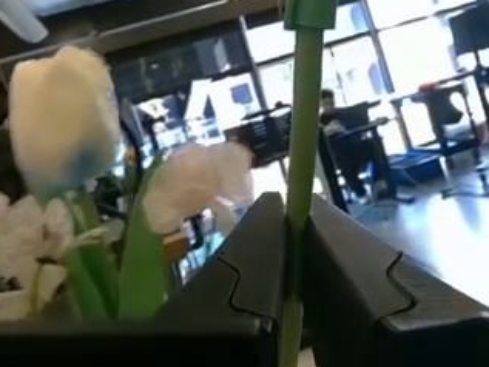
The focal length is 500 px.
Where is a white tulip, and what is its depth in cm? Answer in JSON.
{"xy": [64, 124], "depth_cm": 16.1}
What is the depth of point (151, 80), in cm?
486.2
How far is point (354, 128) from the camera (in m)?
4.591
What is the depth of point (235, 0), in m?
4.880
